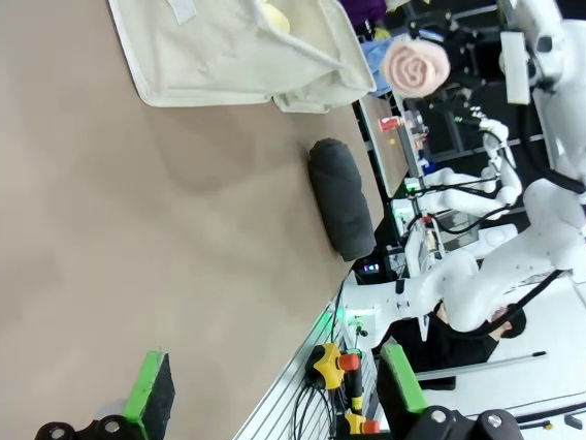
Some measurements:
Q: Can the hand, opened 30 millimetres, get around the grey towel located at x=343, y=197?
A) Yes B) No
A: B
Q: What's the real length of the grey towel located at x=343, y=197, longest dimension?
A) 108 millimetres B) 212 millimetres C) 416 millimetres
A: B
